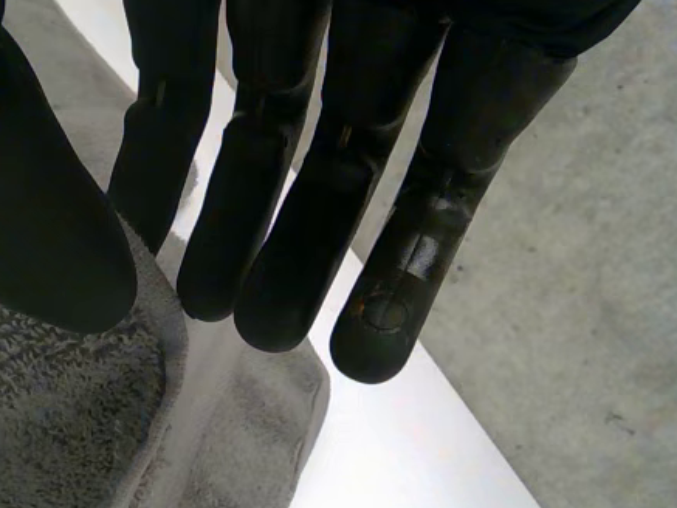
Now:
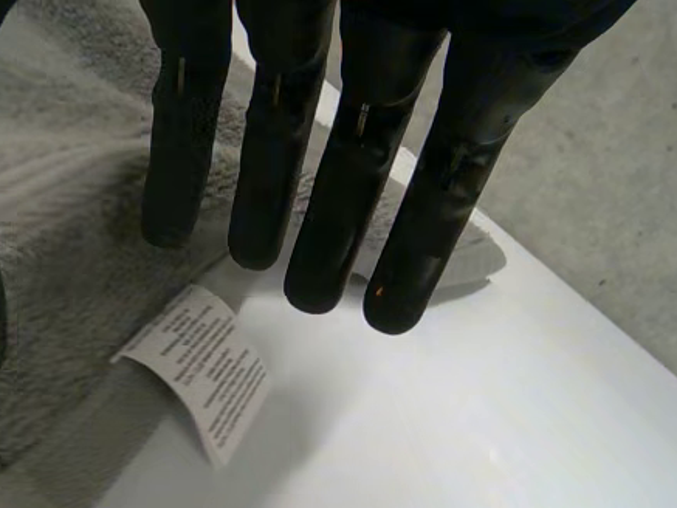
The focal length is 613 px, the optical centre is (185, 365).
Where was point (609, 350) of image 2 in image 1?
out of view
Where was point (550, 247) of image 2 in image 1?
[485, 409]
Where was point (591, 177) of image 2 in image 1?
[525, 365]
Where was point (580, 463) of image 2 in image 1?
out of view
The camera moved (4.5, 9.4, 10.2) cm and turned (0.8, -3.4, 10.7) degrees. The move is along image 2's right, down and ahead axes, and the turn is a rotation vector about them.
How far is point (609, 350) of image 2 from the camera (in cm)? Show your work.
In image 1: out of view, so can't triangulate
Depth ≈ 44.7 cm
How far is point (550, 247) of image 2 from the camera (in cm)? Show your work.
In image 1: (485, 409)
Lens distortion: small
Corrected for the turn = (485, 409) rotated by (-0.8, 3.4, -10.7) degrees = (535, 357)
Disparity in y = 357 − 247 = 110 px
Pixels from centre = 357 − 365 = -8 px
Depth = (focal length × move down − pixels from centre × move ahead) ÷ disparity = (613 × 9.4 − (-8) × 10.2) ÷ 110 = (5762.2 − (-81.6)) ÷ 110 = 5843.8 ÷ 110 = 53.1 cm
